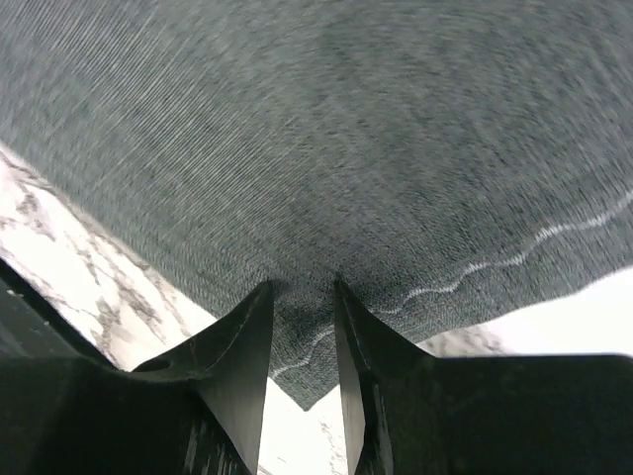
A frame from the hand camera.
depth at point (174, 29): 4.2 in
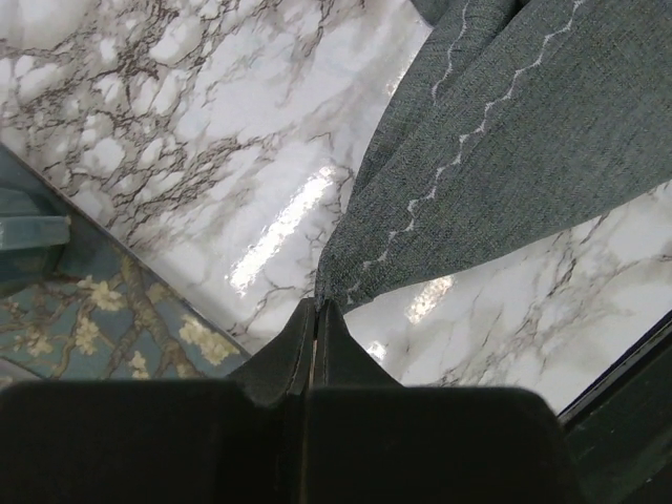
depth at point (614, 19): 9.2 in
